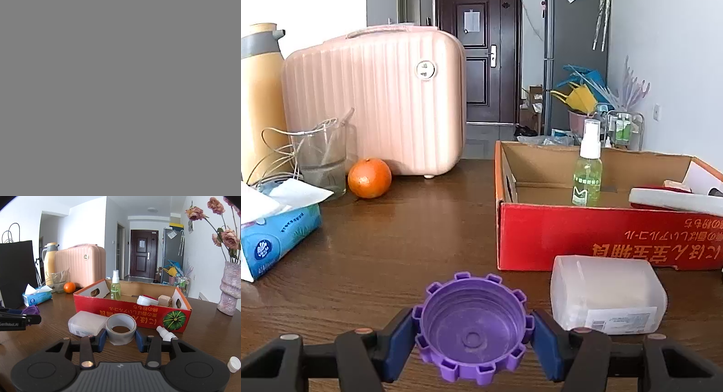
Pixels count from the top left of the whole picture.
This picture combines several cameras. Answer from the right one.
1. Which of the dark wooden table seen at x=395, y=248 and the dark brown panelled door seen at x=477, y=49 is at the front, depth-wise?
the dark wooden table
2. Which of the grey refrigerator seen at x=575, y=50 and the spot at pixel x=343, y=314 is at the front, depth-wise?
the spot at pixel x=343, y=314
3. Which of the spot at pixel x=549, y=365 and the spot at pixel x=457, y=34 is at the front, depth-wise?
the spot at pixel x=549, y=365
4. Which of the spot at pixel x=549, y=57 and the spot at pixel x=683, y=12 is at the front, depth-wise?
the spot at pixel x=683, y=12
